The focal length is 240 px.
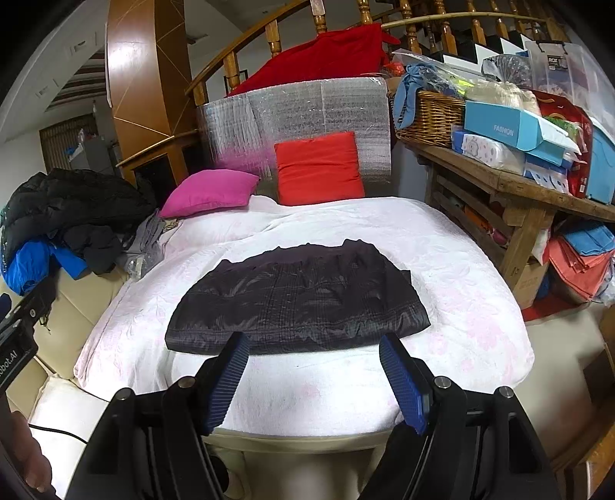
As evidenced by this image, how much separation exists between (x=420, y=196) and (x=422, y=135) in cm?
59.0

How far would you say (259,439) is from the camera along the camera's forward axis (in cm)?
35.1

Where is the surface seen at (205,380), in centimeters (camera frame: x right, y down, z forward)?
(-4.0, 4.2, 7.6)

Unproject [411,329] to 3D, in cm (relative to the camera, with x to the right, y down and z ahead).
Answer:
(17.2, 10.1, 37.3)

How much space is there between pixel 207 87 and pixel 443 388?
1.557 m

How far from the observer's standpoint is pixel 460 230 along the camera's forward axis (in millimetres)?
701

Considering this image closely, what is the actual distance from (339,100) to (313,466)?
152.0 cm

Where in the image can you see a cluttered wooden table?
(519,185)

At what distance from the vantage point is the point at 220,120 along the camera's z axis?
3.246 feet

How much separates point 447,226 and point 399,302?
496 mm

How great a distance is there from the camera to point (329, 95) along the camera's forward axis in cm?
91.5

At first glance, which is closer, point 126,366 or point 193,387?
point 193,387

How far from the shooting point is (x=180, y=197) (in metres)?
0.810

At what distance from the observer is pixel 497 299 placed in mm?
438

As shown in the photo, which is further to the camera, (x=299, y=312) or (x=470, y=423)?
(x=299, y=312)

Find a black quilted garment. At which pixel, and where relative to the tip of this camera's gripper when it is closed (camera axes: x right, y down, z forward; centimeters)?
(300, 300), offset (-2.1, 1.9, 30.5)

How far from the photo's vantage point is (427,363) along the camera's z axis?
1.164 ft

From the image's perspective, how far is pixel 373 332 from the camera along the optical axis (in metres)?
0.373

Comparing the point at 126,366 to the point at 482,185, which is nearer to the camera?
the point at 126,366

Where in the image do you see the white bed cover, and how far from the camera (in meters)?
[461,262], 0.547 meters
